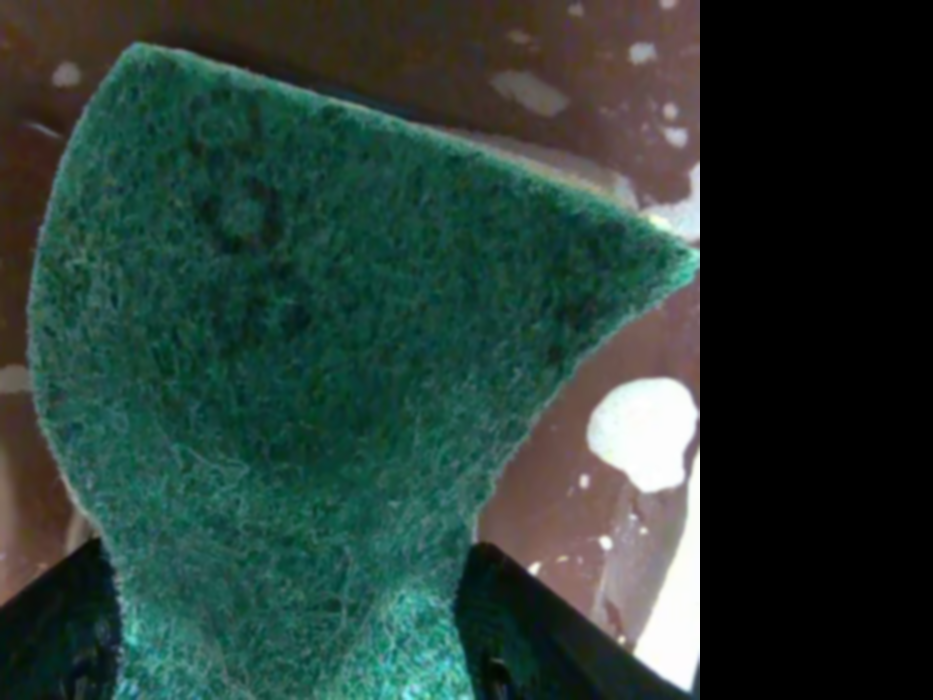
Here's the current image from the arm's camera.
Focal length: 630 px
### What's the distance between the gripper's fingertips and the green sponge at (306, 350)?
0.041 metres.

